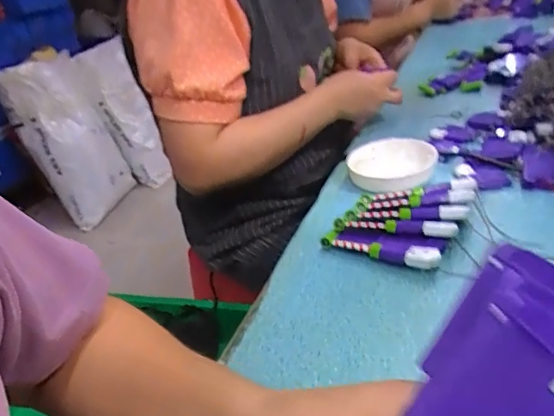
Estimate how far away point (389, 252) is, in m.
0.45
